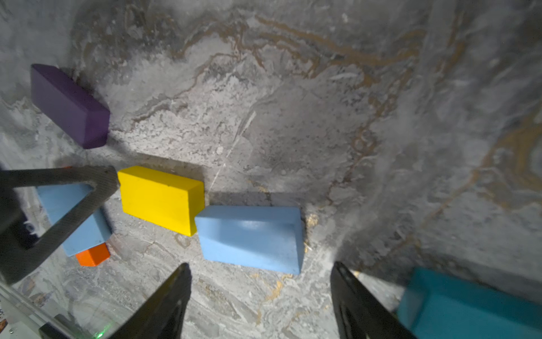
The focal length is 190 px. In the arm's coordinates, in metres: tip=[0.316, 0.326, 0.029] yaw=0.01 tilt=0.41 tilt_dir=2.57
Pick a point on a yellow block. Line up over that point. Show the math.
Yellow block: at (161, 199)
Where the gripper would land: (268, 267)
Error right in the picture: about -0.070 m
Error up in the picture: about 0.026 m
Picture right, in the arm's axes = (cos(yaw), sin(yaw)) = (cos(0.01), sin(0.01)) = (1.000, 0.010)
Picture up, in the arm's axes = (-sin(yaw), cos(yaw)) = (-0.010, 1.000)
Move = error right * picture right + error up * picture up = -0.070 * (1.000, 0.010) + 0.026 * (-0.010, 1.000) = (-0.070, 0.025) m
Goal = tip + move = (0.316, 0.326) + (-0.070, 0.025) = (0.246, 0.351) m
Distance to move = sqrt((-0.070)^2 + 0.025^2) = 0.074 m
Lined up before the move (within 0.02 m)? 0.074 >= 0.02, so no
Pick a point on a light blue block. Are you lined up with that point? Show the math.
Light blue block: at (249, 234)
Where the gripper would land: (268, 267)
Error right in the picture: about -0.011 m
Error up in the picture: about 0.016 m
Picture right, in the arm's axes = (cos(yaw), sin(yaw)) = (cos(0.01), sin(0.01)) = (1.000, 0.010)
Picture up, in the arm's axes = (-sin(yaw), cos(yaw)) = (-0.010, 1.000)
Move = error right * picture right + error up * picture up = -0.011 * (1.000, 0.010) + 0.016 * (-0.010, 1.000) = (-0.011, 0.016) m
Goal = tip + move = (0.316, 0.326) + (-0.011, 0.016) = (0.305, 0.342) m
Distance to move = sqrt((-0.011)^2 + 0.016^2) = 0.019 m
Lined up (within 0.02 m)? 0.019 < 0.02, so yes
